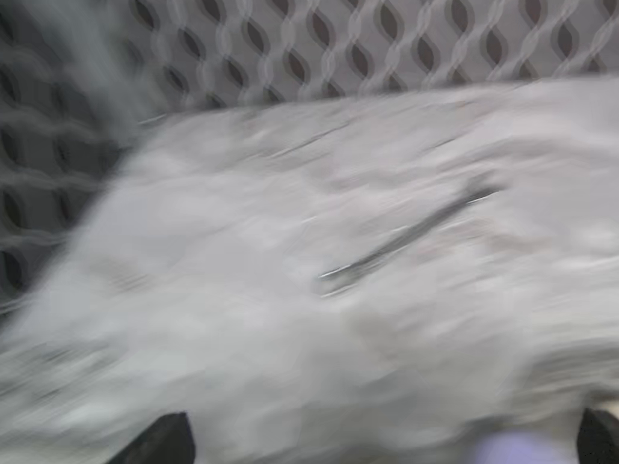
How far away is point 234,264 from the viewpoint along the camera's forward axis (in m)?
0.36

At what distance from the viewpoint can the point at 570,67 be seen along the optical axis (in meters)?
0.43

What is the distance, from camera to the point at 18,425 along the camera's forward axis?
1.034 ft

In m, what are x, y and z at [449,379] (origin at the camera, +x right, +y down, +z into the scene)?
(0.088, 0.086, 0.245)

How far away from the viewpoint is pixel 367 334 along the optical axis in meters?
0.28

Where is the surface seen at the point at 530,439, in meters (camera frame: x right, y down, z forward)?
(0.114, 0.100, 0.195)

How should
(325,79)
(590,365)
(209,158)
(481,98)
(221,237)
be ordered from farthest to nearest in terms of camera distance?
(325,79), (209,158), (481,98), (221,237), (590,365)

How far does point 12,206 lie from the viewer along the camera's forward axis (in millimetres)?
459

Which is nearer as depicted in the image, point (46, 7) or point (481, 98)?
point (481, 98)

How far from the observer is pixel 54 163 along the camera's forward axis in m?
0.50

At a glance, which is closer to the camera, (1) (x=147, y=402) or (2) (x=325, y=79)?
(1) (x=147, y=402)

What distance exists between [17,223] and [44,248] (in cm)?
3.7

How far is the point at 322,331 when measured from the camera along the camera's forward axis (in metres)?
0.29

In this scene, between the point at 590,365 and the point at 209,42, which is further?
the point at 209,42

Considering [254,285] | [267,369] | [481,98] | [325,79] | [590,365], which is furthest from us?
[325,79]

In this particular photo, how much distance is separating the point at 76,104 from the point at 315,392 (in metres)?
0.45

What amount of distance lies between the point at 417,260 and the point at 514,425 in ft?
0.41

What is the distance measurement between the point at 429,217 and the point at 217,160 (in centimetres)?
24.8

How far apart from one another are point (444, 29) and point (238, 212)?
0.31m

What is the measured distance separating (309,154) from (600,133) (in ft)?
0.96

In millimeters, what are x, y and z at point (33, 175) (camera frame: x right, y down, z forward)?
(-278, -56, 480)

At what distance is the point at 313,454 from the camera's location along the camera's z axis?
0.24m

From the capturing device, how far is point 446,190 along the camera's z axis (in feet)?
1.14
